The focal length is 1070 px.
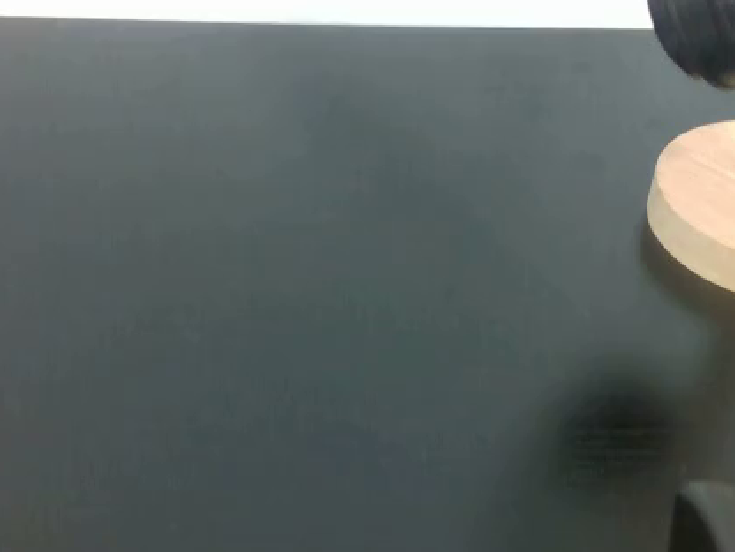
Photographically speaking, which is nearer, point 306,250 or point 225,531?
point 225,531

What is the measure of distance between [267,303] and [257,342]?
2.5 centimetres

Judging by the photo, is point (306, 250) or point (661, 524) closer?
point (661, 524)

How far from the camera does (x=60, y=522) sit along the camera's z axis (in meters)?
0.342

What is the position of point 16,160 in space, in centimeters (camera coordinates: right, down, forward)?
(-17.3, -5.7, 53.3)

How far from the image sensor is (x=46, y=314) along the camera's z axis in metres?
0.431

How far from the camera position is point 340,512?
1.128 feet

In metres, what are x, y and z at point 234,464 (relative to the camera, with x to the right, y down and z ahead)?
(-0.045, 0.064, 0.362)

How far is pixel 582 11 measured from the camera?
0.711m

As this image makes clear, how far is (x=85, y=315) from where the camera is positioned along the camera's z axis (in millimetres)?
430

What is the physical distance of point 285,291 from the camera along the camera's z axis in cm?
44.0

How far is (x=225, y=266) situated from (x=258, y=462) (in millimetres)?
118

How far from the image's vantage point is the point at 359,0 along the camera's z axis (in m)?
0.705

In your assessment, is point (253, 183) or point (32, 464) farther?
point (253, 183)

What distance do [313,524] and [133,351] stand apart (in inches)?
4.47

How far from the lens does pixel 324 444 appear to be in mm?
369

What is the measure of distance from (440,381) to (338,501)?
0.227 feet

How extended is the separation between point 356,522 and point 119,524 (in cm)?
7.6

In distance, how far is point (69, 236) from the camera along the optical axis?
0.476 meters

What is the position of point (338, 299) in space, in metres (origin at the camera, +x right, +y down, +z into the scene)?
(-0.012, 0.010, 0.435)

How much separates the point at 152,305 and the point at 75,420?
0.069m
